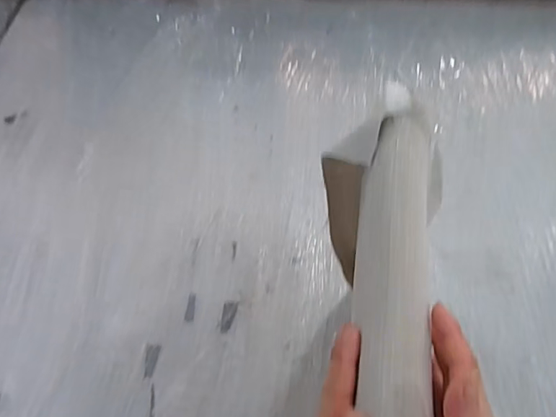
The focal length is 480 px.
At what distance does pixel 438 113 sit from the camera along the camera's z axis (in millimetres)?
982

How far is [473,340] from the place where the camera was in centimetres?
76.9

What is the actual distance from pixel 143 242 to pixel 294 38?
1.949 ft

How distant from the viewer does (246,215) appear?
925 mm

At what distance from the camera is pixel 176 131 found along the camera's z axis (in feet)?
3.388

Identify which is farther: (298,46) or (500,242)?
(298,46)

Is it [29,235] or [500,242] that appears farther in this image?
[29,235]

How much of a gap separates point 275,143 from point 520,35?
65.2 centimetres

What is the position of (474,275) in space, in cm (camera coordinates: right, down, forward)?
(34.6, 11.7, 82.0)

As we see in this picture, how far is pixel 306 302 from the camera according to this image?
826 mm

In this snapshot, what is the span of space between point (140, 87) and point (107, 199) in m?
0.291

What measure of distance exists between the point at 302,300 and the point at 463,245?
0.307 meters

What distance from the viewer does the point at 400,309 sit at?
1.167 ft

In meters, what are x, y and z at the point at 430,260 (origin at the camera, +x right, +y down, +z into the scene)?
(0.275, 0.092, 0.841)

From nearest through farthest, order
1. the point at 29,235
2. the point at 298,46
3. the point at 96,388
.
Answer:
the point at 96,388, the point at 29,235, the point at 298,46

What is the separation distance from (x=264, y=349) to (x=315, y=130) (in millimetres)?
451

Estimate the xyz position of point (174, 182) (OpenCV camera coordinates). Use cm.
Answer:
(-19.6, -5.2, 97.1)

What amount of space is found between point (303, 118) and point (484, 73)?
0.423 m

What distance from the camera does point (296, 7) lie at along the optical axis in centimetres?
120.0

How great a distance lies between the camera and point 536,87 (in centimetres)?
101.2

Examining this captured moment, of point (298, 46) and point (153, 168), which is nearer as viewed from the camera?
point (153, 168)

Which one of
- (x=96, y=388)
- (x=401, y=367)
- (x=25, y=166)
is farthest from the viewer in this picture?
(x=25, y=166)

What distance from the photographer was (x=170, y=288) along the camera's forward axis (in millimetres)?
864
